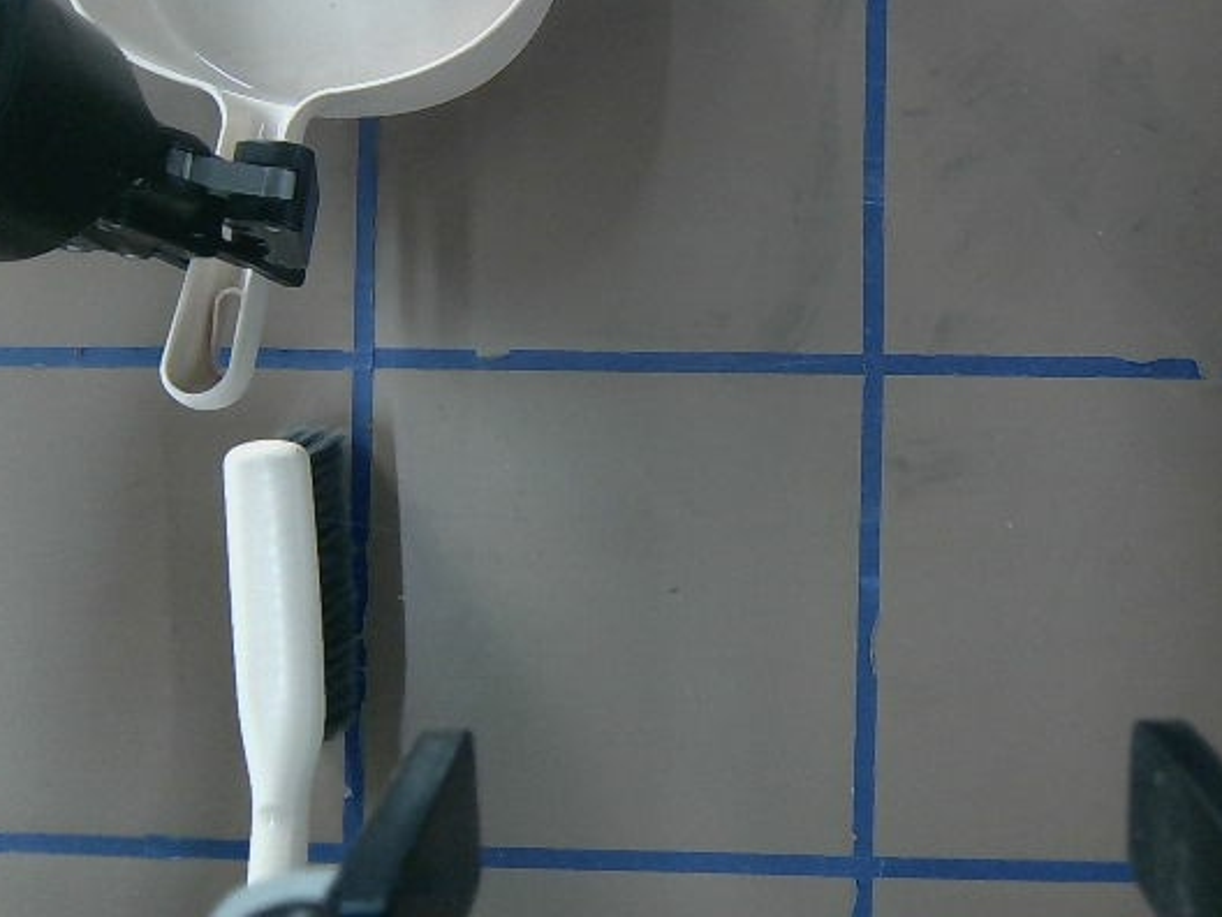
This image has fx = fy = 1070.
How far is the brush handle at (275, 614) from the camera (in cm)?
45.4
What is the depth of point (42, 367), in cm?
51.6
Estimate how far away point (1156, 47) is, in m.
0.503
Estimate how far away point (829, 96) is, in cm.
50.7
